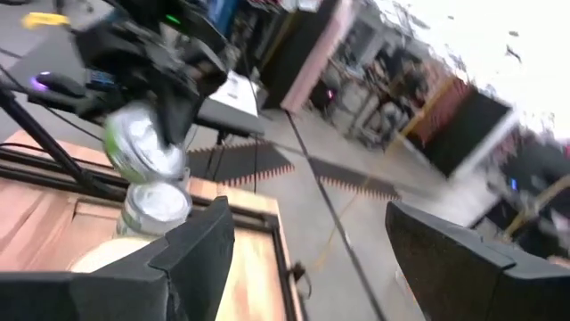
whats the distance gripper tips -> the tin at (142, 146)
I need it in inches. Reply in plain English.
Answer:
roughly 10.0 in
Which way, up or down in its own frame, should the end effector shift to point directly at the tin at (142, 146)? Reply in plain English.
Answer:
You'd move down.
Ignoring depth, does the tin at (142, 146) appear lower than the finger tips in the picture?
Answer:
No.
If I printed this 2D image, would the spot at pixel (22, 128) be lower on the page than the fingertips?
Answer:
No.
